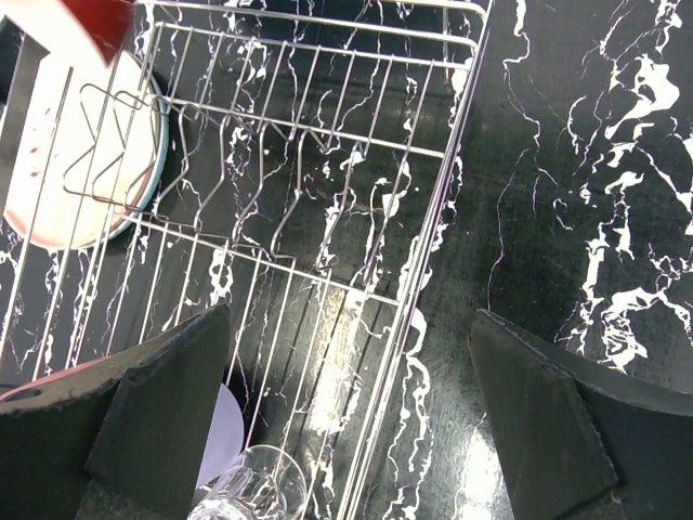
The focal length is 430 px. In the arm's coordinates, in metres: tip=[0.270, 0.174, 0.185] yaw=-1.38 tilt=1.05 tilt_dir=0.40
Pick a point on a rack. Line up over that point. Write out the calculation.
Rack: pixel (316, 119)
Where the gripper would land: (429, 322)
Error right in the image ~ -0.085 m
Error up in the image ~ 0.168 m
Image right, in the arm's axes = (cos(yaw), sin(yaw)) = (cos(-1.38), sin(-1.38)) = (0.190, -0.982)
Image up, in the arm's axes = (-sin(yaw), cos(yaw)) = (0.982, 0.190)
Move = error right * image right + error up * image up = -0.085 * (0.190, -0.982) + 0.168 * (0.982, 0.190) = (0.149, 0.115) m
New position = tip + move = (0.270, 0.174) + (0.149, 0.115) = (0.419, 0.289) m
Distance to move = sqrt(0.149**2 + 0.115**2) = 0.188 m
Lined up before moving (within 0.02 m)? 0.188 >= 0.02, so no
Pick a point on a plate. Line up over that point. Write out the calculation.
Plate: pixel (90, 172)
Where the gripper would land: (429, 322)
Error right in the image ~ -0.317 m
Error up in the image ~ 0.148 m
Image right, in the arm's axes = (cos(yaw), sin(yaw)) = (cos(-1.38), sin(-1.38)) = (0.190, -0.982)
Image up, in the arm's axes = (-sin(yaw), cos(yaw)) = (0.982, 0.190)
Move = error right * image right + error up * image up = -0.317 * (0.190, -0.982) + 0.148 * (0.982, 0.190) = (0.085, 0.339) m
New position = tip + move = (0.270, 0.174) + (0.085, 0.339) = (0.355, 0.513) m
Distance to move = sqrt(0.085**2 + 0.339**2) = 0.349 m
Lined up before moving (within 0.02 m)? 0.349 >= 0.02, so no
